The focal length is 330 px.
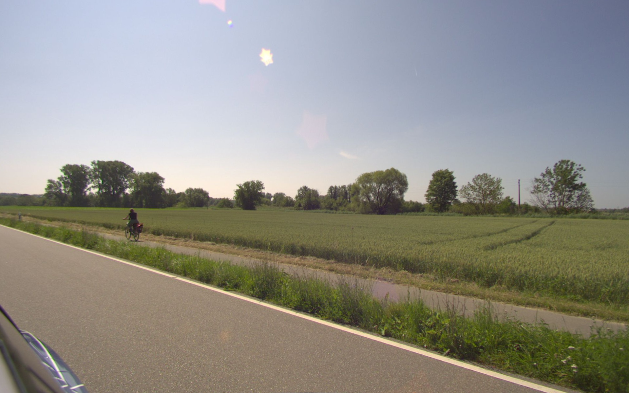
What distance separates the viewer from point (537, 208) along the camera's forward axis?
7955 cm

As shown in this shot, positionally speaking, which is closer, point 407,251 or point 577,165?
point 407,251

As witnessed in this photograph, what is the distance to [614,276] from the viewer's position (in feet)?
22.2

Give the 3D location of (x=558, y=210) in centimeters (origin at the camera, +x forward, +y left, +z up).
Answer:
(7370, -5603, -322)

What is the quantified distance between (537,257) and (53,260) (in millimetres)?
13976

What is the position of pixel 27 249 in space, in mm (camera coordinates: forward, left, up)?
(11453, 9897, -1843)

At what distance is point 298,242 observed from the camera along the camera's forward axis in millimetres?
12906

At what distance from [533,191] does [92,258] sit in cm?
9211

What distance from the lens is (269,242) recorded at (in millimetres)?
13633

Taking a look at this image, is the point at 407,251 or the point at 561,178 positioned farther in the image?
the point at 561,178

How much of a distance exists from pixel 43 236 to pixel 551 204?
3474 inches

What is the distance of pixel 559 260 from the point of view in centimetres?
862

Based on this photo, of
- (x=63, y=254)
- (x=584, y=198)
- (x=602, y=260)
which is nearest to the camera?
(x=602, y=260)

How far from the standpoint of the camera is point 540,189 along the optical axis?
257 feet

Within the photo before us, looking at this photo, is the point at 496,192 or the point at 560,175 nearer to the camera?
the point at 560,175

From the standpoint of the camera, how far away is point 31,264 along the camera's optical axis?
27.4 feet

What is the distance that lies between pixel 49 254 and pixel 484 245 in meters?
15.5

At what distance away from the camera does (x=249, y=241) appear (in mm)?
13970

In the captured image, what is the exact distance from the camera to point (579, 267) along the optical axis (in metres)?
7.73

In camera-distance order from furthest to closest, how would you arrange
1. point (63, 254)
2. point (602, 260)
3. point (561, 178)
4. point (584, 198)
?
point (561, 178), point (584, 198), point (63, 254), point (602, 260)

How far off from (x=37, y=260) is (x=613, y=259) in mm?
16550

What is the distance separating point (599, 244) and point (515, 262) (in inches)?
455

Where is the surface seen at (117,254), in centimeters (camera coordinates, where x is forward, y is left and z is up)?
(1002, 590, -176)
